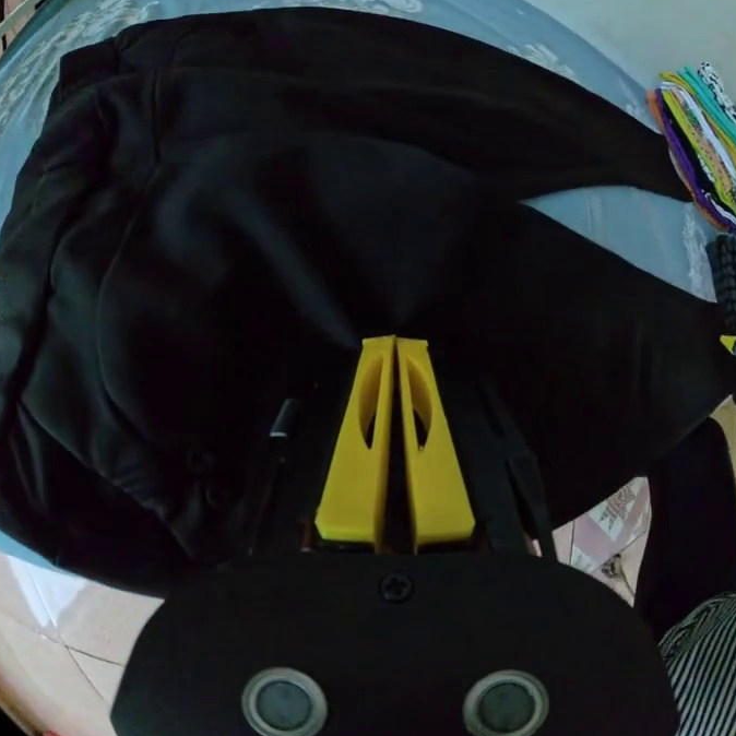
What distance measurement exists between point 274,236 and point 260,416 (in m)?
0.096

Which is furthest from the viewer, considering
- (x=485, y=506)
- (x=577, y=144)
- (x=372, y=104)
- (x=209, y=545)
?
(x=577, y=144)

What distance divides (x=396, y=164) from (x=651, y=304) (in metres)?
0.361

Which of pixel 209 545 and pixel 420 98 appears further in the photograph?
pixel 420 98

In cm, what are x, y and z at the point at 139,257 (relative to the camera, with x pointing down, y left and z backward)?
(-5.8, 12.6, -13.4)

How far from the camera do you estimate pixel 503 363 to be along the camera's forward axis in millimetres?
212

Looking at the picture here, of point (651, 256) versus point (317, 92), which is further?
point (651, 256)

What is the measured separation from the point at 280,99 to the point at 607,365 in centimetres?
36.0

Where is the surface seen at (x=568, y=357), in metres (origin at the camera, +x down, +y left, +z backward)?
(-0.008, -0.173, -0.230)

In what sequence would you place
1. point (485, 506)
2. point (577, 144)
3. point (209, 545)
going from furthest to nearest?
point (577, 144)
point (209, 545)
point (485, 506)

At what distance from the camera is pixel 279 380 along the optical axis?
0.159 metres

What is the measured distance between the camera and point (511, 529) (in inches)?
2.34

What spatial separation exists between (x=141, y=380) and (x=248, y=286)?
73 millimetres

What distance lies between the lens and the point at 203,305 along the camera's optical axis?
14.4 centimetres

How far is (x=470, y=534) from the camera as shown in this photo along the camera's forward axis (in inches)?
2.40

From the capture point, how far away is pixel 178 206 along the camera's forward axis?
145 millimetres

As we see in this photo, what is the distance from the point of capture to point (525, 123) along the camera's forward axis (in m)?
0.249

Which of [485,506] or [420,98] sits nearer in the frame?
[485,506]

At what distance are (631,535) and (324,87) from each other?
1.835 metres

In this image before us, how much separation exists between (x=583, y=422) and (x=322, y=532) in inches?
10.12

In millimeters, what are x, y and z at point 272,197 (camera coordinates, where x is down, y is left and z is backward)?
(-95, 56, -152)

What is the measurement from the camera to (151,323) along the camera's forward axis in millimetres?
129

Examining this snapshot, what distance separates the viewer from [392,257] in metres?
0.173
